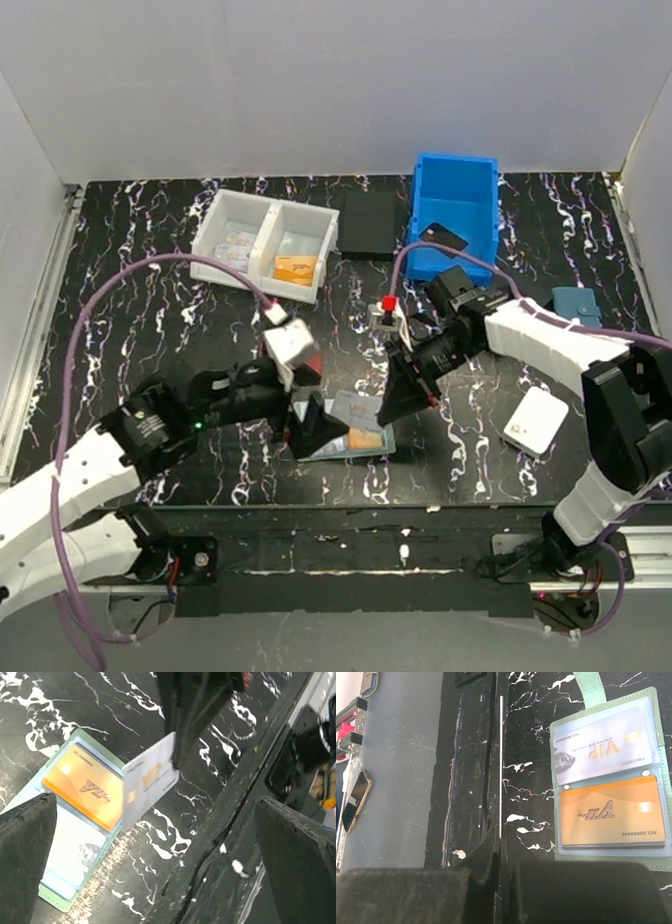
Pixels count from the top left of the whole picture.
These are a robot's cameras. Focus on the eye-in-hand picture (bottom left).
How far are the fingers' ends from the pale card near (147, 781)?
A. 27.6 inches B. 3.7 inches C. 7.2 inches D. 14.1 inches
B
